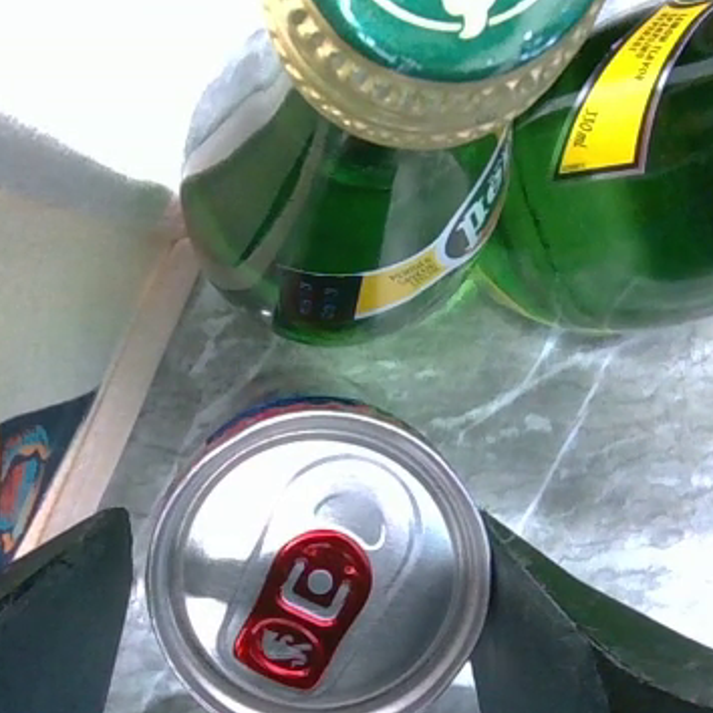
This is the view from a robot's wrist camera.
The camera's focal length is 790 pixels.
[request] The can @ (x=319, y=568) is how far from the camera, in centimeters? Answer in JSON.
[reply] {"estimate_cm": 12}
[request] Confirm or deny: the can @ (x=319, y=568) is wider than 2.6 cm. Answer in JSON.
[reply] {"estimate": true}
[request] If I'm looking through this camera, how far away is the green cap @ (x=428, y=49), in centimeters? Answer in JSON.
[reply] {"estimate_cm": 6}
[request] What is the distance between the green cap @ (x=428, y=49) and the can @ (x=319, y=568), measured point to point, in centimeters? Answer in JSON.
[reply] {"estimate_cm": 8}
